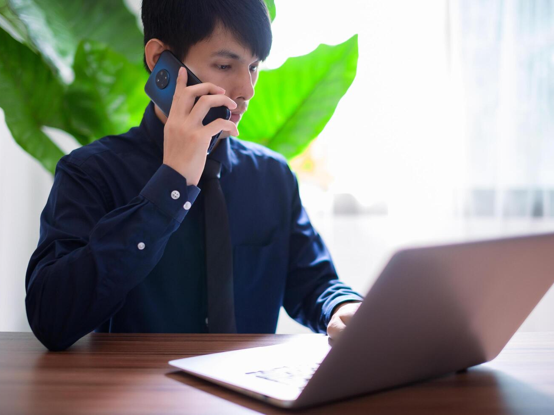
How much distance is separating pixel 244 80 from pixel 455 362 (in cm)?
63

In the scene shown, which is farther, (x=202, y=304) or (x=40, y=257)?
(x=202, y=304)

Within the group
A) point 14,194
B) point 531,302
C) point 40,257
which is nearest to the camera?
point 531,302

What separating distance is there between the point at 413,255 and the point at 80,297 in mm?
516

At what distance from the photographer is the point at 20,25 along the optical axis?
5.07 feet

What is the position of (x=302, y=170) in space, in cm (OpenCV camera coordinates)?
(10, -14, 200)

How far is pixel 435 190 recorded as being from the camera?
1.95m

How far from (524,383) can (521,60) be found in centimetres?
169

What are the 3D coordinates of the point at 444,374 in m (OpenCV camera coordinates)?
(0.18, 0.18, 0.55)

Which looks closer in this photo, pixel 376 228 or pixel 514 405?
pixel 514 405

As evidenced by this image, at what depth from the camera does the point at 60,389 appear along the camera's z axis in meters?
0.49

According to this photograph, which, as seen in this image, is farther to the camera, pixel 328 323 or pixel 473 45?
pixel 473 45

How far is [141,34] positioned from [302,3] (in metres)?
0.65

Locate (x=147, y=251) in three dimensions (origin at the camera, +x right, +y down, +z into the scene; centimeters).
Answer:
(-19, 6, 75)

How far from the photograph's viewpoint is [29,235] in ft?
5.90

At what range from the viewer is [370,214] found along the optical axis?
2049 millimetres

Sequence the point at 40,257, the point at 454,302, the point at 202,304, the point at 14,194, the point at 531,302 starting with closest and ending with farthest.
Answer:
the point at 454,302
the point at 531,302
the point at 40,257
the point at 202,304
the point at 14,194

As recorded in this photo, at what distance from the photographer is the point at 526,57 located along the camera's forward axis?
1.92m

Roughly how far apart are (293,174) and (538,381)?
0.78 metres

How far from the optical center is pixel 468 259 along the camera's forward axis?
428mm

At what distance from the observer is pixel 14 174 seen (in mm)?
1684

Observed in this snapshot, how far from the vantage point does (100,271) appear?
723mm

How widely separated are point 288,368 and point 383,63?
163 centimetres
